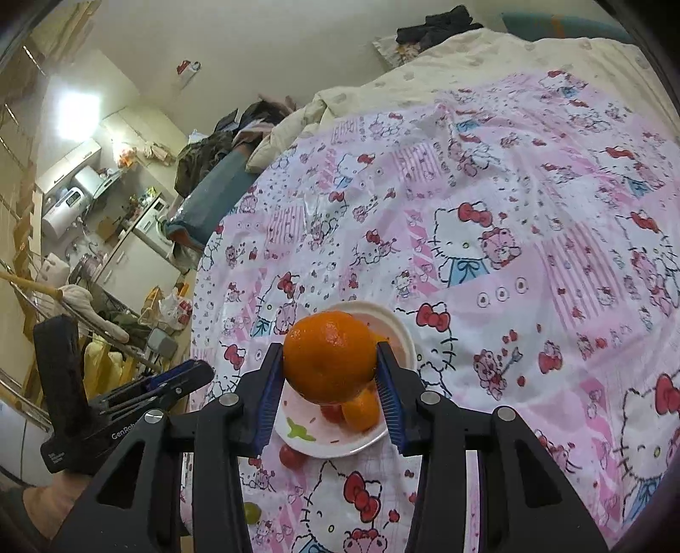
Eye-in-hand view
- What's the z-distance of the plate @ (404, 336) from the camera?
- Approx. 27.0 centimeters
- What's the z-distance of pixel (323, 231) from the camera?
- Approx. 50.3 centimeters
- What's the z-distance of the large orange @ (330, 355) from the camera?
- Approx. 10.3 centimeters
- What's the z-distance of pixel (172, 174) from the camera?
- Approx. 258.0 centimeters
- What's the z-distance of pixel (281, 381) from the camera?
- Approx. 10.2 centimeters
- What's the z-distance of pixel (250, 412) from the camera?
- Approx. 7.2 centimeters
